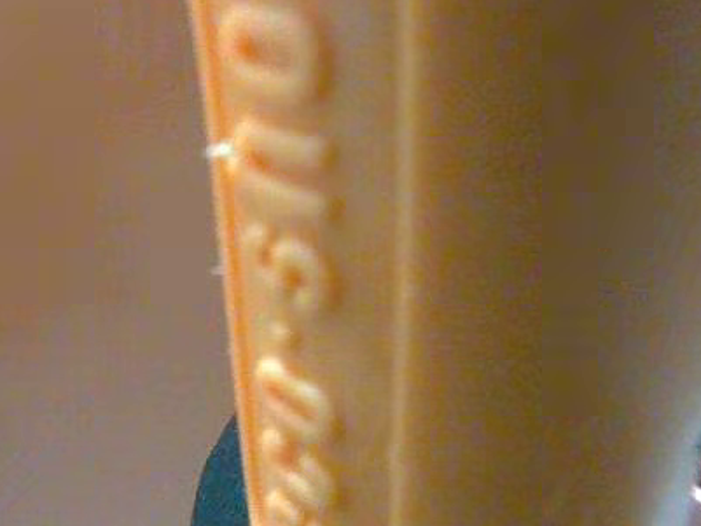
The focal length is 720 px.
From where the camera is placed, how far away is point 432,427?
2.40 inches

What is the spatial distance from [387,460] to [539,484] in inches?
0.53

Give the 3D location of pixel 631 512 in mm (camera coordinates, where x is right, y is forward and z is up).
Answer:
(26, 66, -23)

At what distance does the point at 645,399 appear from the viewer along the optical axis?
6.1 cm

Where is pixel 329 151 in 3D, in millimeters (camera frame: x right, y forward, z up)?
(-2, 57, 9)

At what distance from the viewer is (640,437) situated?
0.06m

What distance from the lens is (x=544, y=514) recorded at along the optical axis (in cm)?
6.4

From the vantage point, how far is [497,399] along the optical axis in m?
0.06

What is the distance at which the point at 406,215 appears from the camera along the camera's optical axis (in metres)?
0.06

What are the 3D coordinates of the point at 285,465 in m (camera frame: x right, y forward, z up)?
(-0.007, 0.071, -0.020)

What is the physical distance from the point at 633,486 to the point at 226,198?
0.151 ft

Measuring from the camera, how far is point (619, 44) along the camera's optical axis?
1.94 inches

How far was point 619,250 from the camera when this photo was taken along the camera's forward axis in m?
0.06

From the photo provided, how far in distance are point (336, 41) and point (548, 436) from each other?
0.04m

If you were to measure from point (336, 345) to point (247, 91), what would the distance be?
0.02 metres

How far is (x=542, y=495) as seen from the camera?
63 mm
